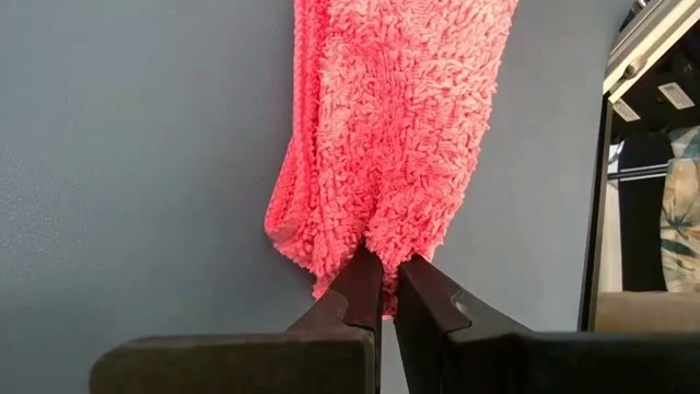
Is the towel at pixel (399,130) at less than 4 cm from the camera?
no
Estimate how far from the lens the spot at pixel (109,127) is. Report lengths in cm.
Estimated at 9.0 cm.
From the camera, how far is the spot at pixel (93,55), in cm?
Estimated at 8.9 cm.
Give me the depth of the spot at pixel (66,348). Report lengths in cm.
Somewhere near 8.2 cm.
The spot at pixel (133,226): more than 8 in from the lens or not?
no
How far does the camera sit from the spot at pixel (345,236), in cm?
Approximately 10.4 cm.
